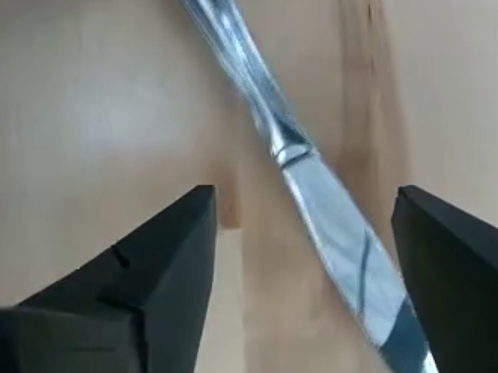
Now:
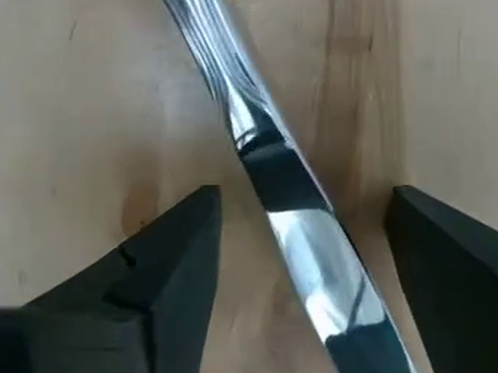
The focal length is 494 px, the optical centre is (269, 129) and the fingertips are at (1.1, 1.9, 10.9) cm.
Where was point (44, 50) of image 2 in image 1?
[140, 93]
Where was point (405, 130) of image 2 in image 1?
[401, 133]
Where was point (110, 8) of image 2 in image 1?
[183, 61]
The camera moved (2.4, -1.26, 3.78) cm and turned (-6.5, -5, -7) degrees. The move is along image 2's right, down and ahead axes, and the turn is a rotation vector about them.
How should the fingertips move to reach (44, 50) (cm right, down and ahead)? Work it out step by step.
Same point in image 1: (140, 93)
Lens distortion: small
With the camera's turn undone = (140, 93) rotated by (6.5, 5, 7) degrees = (192, 24)
Disparity in x = 192 - 44 = 148 px
Pixels from centre = 192 - 269 = -77 px
Depth = (focal length × move right - pixels from centre × move ahead) / disparity = (494 × 2.4 - (-77) × 3.78) / 148 = (1185.6 - (-291.06)) / 148 = 1476.66 / 148 = 10.0 cm
Right of the camera = (x - centre x) × depth / focal length = (44 - 269) × 10.0 / 494 = -4.6 cm
Down from the camera = (y - centre y) × depth / focal length = (50 - 129) × 10.0 / 494 = -1.6 cm
From the fingertips = (right, down, depth) - fingertips = (-4.6, -1.6, 10.0) - (1.1, 1.9, 10.9) = (-5.7, -3.5, -0.9) cm
Between the fingers? no
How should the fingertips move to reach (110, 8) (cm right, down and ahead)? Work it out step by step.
Same point in image 1: (183, 61)
Lens distortion: small
With the camera's turn undone = (183, 61) rotated by (6.5, 5, 7) degrees = (238, -4)
Disparity in x = 238 - 110 = 128 px
Pixels from centre = 238 - 269 = -31 px
Depth = (focal length × move right - pixels from centre × move ahead) / disparity = (494 × 2.4 - (-31) × 3.78) / 128 = (1185.6 - (-117.18)) / 128 = 1302.78 / 128 = 10.2 cm
Right of the camera = (x - centre x) × depth / focal length = (110 - 269) × 10.2 / 494 = -3.3 cm
Down from the camera = (y - centre y) × depth / focal length = (8 - 129) × 10.2 / 494 = -2.5 cm
From the fingertips = (right, down, depth) - fingertips = (-3.3, -2.5, 10.2) - (1.1, 1.9, 10.9) = (-4.4, -4.4, -0.7) cm
Between the fingers? no
